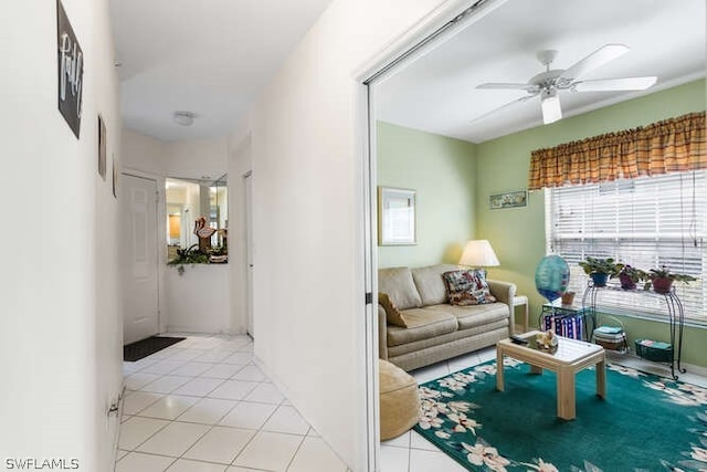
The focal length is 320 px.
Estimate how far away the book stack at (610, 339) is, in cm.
315.0
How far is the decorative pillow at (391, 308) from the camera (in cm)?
290.2
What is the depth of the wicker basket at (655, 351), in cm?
292.8
